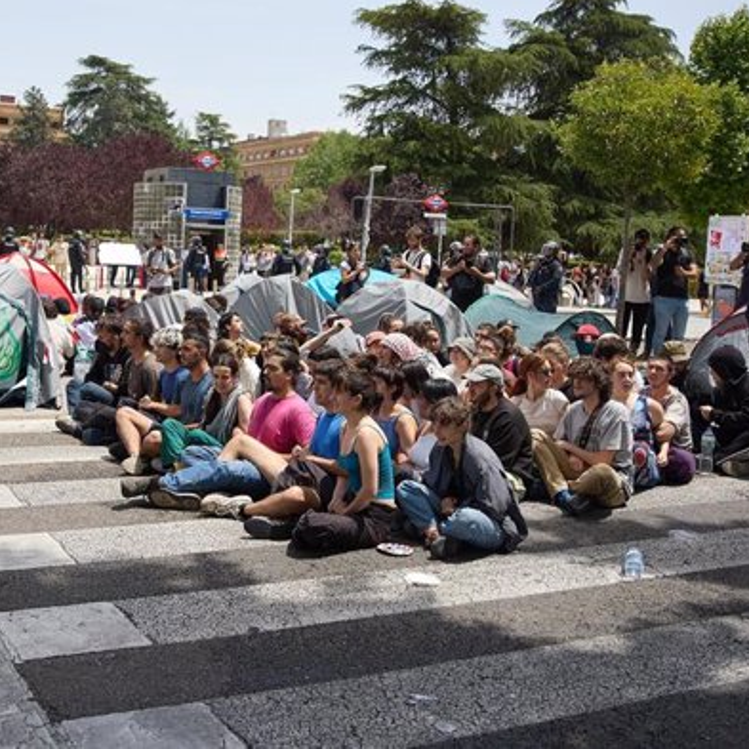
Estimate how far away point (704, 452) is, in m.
8.414
